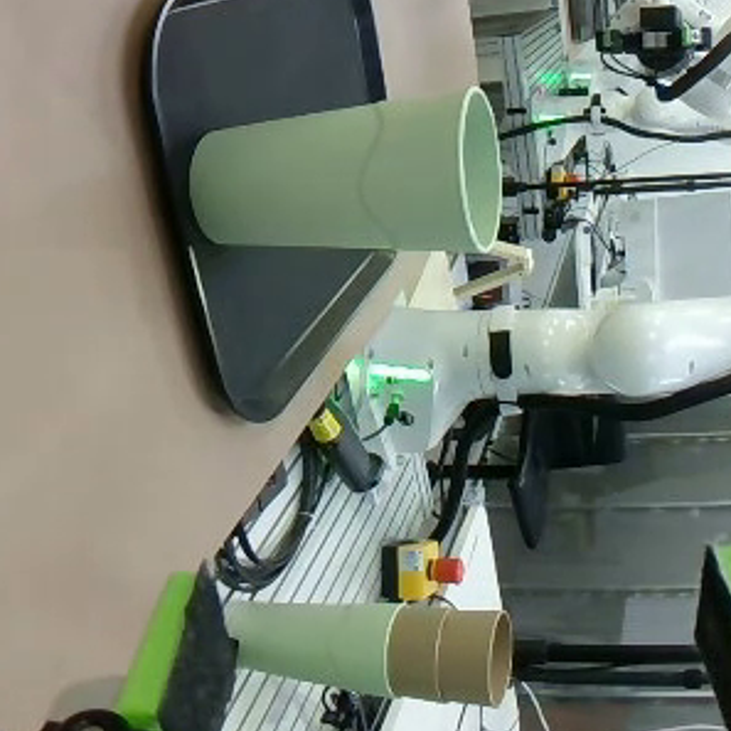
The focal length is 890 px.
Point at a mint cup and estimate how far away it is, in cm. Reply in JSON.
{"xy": [397, 175], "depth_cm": 41.9}
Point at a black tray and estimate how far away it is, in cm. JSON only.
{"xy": [254, 45], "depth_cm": 56.5}
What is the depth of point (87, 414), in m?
0.379
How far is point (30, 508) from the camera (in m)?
0.332
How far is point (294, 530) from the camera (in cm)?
90.5
